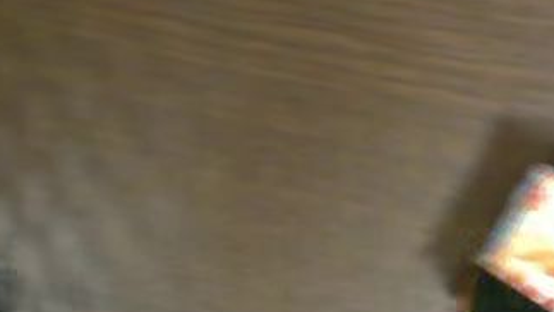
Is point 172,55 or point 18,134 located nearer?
point 172,55

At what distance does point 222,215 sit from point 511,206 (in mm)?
131

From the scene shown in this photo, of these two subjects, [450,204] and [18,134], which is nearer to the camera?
[450,204]

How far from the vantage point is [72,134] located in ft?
0.916

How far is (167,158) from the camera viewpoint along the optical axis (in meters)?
0.274

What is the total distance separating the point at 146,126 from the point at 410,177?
0.127 metres

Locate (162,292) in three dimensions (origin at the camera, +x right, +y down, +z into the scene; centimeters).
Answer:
(-5.9, 6.9, 28.9)

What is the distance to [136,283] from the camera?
290mm

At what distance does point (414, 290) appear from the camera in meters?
0.267

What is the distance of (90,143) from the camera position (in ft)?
0.915

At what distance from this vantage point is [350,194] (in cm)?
26.3

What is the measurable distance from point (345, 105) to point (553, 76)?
87 millimetres

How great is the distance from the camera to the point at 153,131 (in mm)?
272

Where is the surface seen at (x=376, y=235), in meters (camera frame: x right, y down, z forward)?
(0.045, 0.036, 0.264)

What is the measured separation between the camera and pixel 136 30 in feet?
0.863

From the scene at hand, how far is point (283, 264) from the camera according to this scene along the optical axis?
0.902 ft

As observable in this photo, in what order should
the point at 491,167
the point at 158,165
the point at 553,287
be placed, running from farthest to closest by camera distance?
the point at 158,165 > the point at 491,167 > the point at 553,287

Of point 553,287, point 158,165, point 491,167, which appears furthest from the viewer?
point 158,165

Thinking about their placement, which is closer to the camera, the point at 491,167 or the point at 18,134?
the point at 491,167

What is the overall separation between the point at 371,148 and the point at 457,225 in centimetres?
5.1

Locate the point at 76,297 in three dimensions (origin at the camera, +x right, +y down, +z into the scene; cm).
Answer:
(-10.7, 7.5, 29.8)

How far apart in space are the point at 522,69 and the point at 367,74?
0.064 meters

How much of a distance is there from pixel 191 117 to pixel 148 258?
0.077 meters
